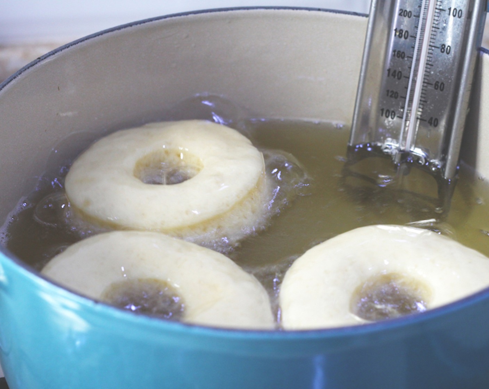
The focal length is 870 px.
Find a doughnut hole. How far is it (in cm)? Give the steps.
Pixel: (146, 298)
Edge pixels: (105, 290), (183, 306)
Span in pixels = sqrt((183 - 105)**2 + (306 - 290)**2) = 80 px
Real span ~ 3.1 cm
Depth = focal length * real span / span in pixels = 870 * 3.1 / 80 = 33.7 cm
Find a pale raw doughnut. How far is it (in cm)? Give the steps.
Pixel: (171, 266)
Edge pixels: (56, 256), (269, 301)
Span in pixels = sqrt((269 - 56)**2 + (301 - 256)**2) = 218 px
Real span ~ 8.5 cm
Depth = focal length * real span / span in pixels = 870 * 8.5 / 218 = 33.9 cm
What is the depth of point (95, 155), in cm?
40.2
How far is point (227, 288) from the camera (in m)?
0.329
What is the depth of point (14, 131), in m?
0.377
